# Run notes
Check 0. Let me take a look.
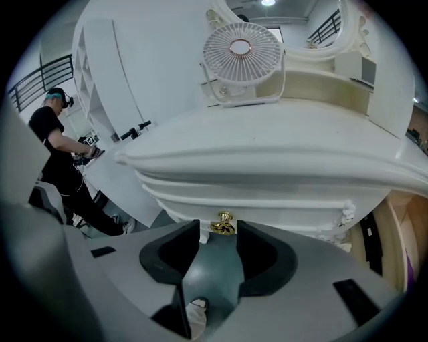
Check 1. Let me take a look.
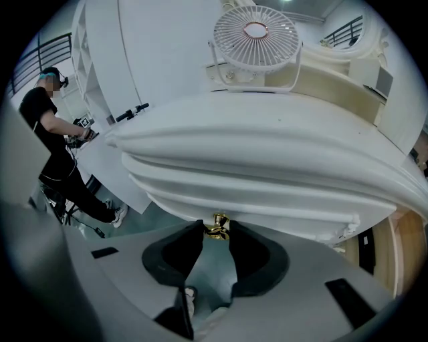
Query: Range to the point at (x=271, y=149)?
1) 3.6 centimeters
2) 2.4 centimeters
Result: 1
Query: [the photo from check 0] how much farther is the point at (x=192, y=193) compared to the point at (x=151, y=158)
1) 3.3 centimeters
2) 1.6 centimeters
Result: 1
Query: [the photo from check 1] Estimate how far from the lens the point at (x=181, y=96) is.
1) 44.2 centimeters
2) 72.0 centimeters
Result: 1
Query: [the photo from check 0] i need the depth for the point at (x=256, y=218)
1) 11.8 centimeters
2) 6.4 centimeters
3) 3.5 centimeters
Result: 1
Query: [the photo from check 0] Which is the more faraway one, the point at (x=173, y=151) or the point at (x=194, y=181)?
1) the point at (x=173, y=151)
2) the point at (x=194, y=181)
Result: 2
